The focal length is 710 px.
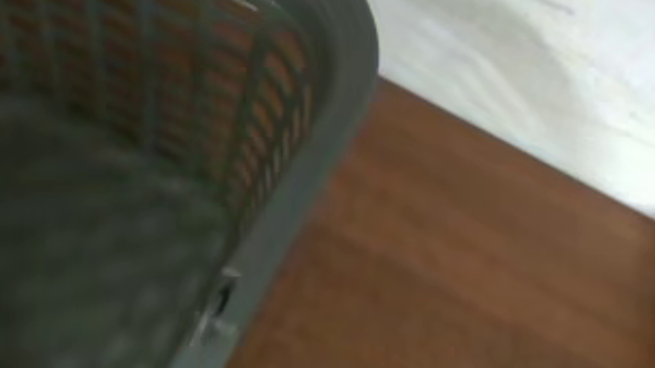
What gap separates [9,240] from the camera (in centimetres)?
50.7

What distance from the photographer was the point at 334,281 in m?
0.560

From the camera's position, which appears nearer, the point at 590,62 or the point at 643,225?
the point at 590,62

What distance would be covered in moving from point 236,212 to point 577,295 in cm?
29.5

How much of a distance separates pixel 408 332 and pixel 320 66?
29.6 cm

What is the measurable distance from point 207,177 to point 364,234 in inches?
5.36

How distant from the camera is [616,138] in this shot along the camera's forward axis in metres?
0.567

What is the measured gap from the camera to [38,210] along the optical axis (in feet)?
1.698

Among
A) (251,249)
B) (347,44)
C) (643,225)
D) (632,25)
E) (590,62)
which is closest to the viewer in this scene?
(251,249)

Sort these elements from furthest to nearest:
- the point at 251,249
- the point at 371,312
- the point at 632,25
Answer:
the point at 371,312
the point at 632,25
the point at 251,249

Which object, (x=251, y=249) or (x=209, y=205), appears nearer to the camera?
(x=251, y=249)

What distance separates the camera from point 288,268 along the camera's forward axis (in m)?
0.559

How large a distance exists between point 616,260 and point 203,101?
0.386 metres

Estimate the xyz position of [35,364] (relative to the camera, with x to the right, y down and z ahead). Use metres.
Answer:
(-0.189, 0.118, 0.477)

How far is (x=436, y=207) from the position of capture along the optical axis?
0.600m

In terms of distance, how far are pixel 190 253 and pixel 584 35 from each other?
0.325 metres

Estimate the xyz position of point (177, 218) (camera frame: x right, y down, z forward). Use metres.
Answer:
(-0.109, 0.026, 0.529)

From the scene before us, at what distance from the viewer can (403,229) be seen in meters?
0.587

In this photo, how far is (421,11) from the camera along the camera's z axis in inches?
21.84

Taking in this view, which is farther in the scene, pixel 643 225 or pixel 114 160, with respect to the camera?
pixel 643 225

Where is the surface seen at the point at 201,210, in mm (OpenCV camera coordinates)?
(-92, 19, 535)

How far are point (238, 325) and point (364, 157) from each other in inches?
14.25

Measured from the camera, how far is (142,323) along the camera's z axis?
49.7 centimetres
